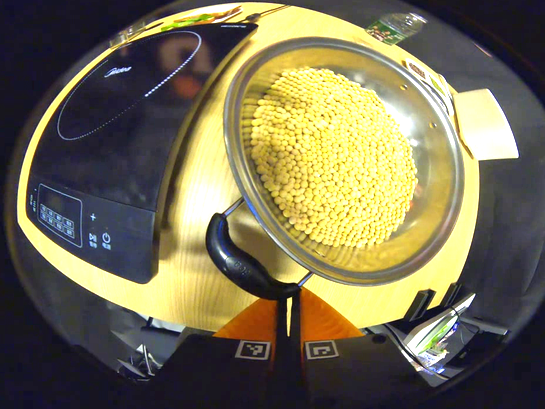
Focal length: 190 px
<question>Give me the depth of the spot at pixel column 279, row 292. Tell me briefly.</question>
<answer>About 0.115 m.</answer>
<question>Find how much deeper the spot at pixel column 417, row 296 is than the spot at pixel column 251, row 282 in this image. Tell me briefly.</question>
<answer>By about 0.125 m.</answer>
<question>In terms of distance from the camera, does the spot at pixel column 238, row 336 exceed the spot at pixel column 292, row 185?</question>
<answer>no</answer>
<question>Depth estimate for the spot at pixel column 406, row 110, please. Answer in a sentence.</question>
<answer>The spot at pixel column 406, row 110 sits about 0.179 m away.</answer>
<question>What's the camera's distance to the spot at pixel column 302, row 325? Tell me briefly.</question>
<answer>Roughly 0.082 m from the viewpoint.</answer>
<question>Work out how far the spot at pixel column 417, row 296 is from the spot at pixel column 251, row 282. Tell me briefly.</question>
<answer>Just about 0.344 m.</answer>
